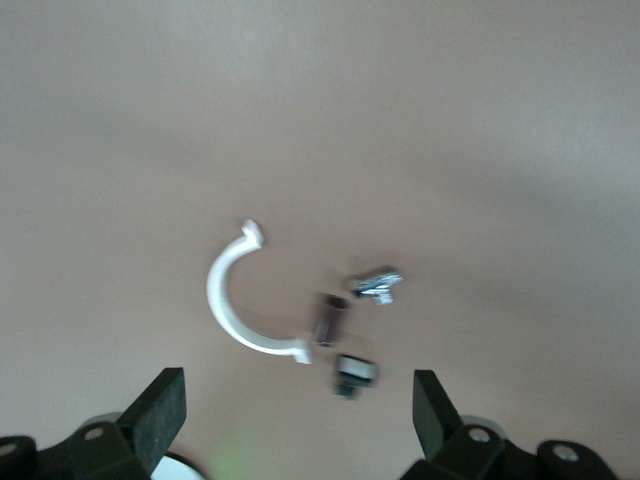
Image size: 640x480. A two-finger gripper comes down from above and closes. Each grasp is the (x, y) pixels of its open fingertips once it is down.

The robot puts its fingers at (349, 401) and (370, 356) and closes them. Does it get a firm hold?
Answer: Yes

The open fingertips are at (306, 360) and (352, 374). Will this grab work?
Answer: No

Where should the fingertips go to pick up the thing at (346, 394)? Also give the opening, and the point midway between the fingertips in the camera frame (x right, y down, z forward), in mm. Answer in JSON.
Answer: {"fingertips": [[339, 398], [360, 353]], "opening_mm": 84, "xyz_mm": [37, 182, 533]}

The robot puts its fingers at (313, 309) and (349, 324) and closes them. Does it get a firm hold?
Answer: Yes

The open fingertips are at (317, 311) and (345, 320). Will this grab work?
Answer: Yes

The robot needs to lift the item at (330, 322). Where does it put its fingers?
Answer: [[313, 313], [348, 323]]

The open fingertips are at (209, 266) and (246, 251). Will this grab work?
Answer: No

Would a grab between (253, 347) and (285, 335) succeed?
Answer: No

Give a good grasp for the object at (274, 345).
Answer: [[206, 315], [247, 308]]

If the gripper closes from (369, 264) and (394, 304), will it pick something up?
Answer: Yes

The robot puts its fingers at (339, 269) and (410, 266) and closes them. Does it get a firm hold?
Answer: No

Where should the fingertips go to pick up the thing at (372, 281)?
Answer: [[369, 303], [382, 261]]

